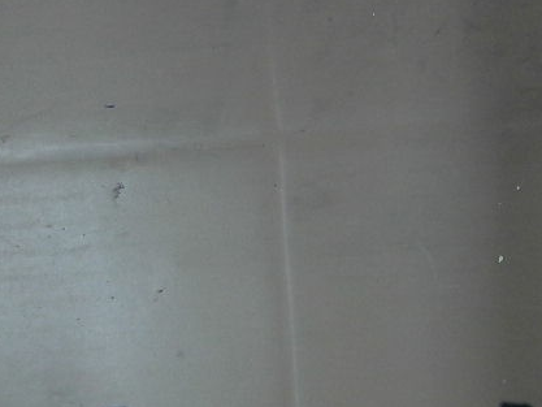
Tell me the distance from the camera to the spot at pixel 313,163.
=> Close to 44.2 cm.
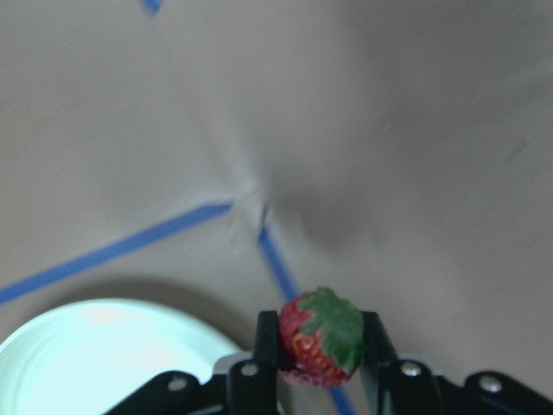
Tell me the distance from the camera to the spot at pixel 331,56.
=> Close to 22.7 cm.
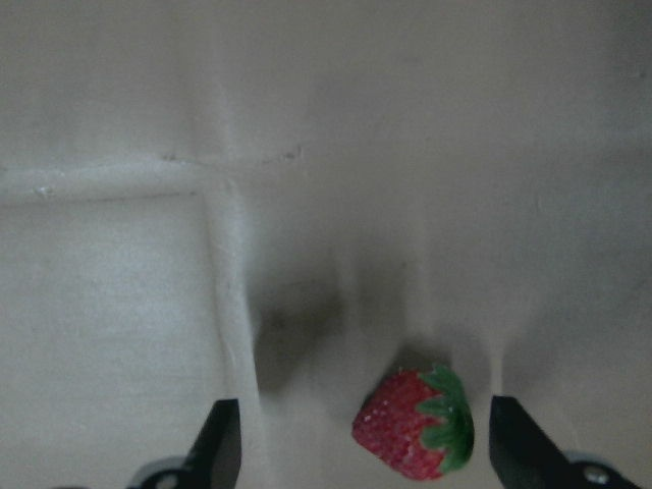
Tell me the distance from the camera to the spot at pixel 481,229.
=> Close to 14.4 cm.
